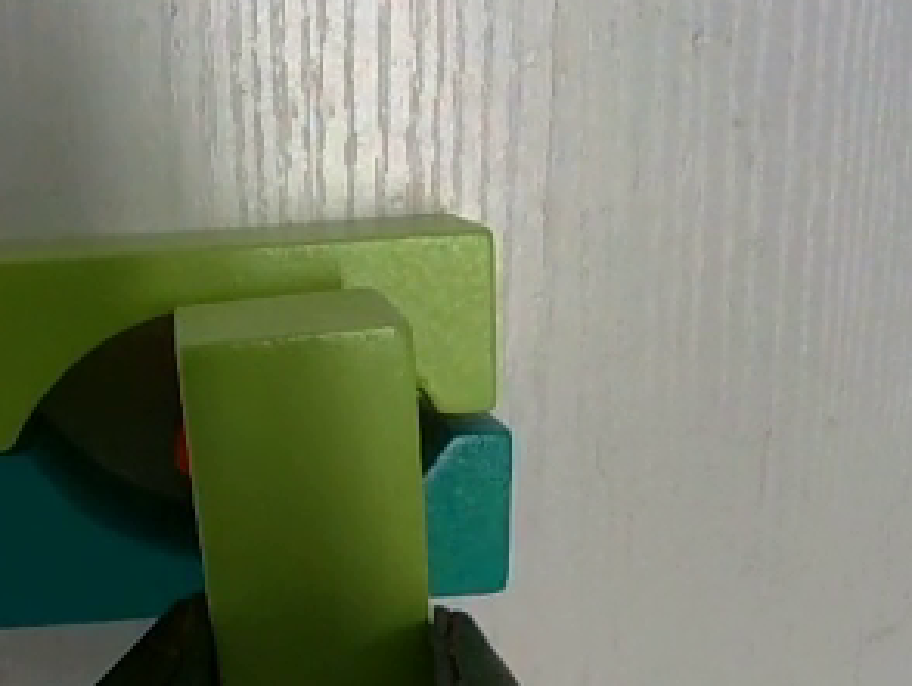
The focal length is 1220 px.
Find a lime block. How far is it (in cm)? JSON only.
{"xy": [308, 516], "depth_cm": 13.4}
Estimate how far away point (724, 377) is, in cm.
20.2
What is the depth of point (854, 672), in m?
0.23
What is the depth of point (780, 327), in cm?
20.1
